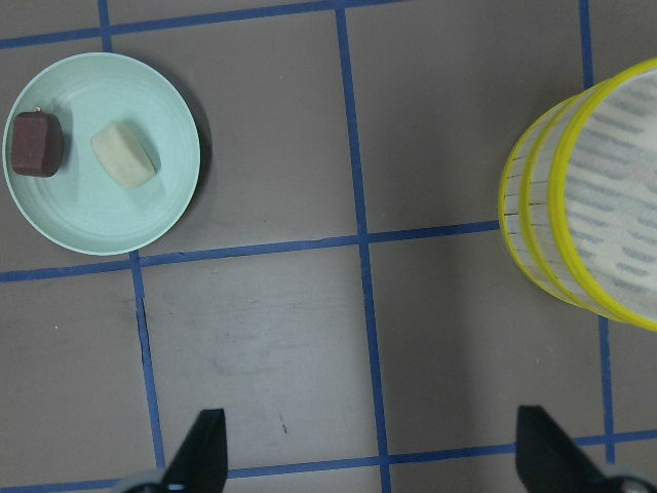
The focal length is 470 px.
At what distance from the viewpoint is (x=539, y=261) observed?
421 mm

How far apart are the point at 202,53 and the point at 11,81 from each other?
20.3 cm

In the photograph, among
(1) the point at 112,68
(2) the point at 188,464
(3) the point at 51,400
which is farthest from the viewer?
(3) the point at 51,400

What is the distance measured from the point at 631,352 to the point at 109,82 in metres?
0.607

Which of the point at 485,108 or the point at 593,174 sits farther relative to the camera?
the point at 485,108

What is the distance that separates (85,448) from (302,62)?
1.548 ft

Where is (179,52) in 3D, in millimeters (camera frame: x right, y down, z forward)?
(-157, -197, 485)

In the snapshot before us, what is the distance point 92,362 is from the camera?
507 millimetres

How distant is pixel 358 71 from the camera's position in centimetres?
48.2

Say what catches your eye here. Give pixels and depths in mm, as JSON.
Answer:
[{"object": "dark reddish-brown bun", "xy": [36, 145], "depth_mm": 452}, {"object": "pale green plate", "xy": [103, 222], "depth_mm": 495}, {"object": "cream-white bun", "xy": [123, 157], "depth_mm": 454}]

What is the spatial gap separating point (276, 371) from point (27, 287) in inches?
11.04

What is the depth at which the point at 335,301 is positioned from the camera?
19.59 inches

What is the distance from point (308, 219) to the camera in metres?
0.493

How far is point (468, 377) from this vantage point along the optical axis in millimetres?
499

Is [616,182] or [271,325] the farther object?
[271,325]

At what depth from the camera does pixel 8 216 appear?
19.69 inches

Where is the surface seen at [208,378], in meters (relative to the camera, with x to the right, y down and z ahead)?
(-0.132, 0.142, 0.506)

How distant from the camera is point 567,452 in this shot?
4.59 inches
